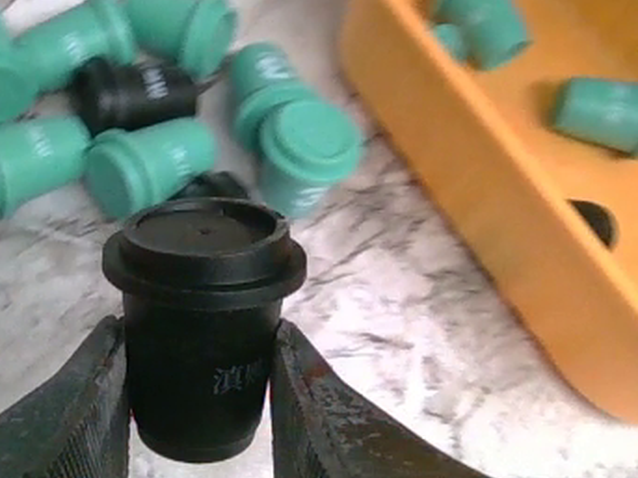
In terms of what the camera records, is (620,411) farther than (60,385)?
Yes

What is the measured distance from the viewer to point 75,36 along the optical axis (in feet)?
0.898

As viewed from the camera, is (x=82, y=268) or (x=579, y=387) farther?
(x=579, y=387)

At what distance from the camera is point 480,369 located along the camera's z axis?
0.935 ft

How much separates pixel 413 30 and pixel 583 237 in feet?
0.303

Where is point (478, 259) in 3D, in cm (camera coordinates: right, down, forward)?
(6.3, 0.8, 30.3)

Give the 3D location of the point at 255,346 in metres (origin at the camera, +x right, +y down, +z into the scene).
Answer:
(-0.011, 0.019, 0.127)

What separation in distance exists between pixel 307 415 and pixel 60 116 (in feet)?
0.661

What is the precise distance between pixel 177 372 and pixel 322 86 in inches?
9.12

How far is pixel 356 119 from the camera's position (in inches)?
12.97

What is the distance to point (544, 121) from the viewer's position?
355 millimetres

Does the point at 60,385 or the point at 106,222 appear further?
the point at 106,222

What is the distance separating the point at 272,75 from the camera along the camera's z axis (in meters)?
0.289

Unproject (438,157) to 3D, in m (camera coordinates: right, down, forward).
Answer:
(0.045, -0.032, 0.295)

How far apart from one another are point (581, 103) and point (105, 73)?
0.206 m

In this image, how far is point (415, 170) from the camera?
0.313m

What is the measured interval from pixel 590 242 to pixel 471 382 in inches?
2.81

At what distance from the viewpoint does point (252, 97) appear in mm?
279

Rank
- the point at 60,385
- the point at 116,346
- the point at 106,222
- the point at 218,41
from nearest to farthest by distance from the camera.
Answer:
the point at 60,385 < the point at 116,346 < the point at 106,222 < the point at 218,41

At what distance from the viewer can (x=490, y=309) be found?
29.9 centimetres

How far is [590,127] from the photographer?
1.119 ft

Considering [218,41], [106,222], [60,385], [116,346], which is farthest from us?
[218,41]

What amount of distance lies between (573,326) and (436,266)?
0.058 m
